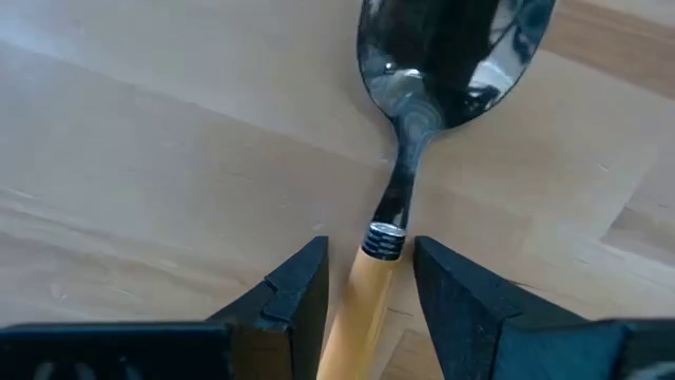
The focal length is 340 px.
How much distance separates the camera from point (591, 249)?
0.105m

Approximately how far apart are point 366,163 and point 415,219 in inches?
0.91

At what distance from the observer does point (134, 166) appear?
0.102 metres

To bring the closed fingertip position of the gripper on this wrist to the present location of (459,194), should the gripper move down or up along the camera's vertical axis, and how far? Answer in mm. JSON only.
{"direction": "up", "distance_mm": 17}

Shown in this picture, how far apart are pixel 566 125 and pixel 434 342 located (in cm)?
6.9

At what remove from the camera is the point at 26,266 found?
116 mm

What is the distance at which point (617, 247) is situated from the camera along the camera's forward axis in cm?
10.5

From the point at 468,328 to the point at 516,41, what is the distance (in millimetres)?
66

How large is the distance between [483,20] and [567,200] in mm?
58

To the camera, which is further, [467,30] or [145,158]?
[145,158]

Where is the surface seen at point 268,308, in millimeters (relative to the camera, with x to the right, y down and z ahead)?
(-14, 21, 61)

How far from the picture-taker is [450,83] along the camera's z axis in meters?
0.083

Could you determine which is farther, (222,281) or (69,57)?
(222,281)

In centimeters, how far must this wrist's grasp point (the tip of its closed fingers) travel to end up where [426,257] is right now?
1.9

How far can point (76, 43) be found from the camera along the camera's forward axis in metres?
0.090

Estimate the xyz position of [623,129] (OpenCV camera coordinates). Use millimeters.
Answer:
(76, -17, 92)

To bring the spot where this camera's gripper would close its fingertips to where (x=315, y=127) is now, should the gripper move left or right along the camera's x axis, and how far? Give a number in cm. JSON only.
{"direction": "left", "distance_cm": 1.8}

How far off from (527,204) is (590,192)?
0.018 m

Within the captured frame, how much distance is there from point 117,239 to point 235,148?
53 millimetres

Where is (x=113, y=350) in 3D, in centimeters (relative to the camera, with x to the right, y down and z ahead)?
(-2.4, 1.6, 3.5)

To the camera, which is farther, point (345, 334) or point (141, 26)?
point (345, 334)

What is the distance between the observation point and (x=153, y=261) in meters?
0.113

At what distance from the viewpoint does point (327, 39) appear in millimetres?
87

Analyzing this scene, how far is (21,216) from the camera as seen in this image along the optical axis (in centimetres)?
10.9

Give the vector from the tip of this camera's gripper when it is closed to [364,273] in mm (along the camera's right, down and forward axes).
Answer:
(-5, 6, -8)
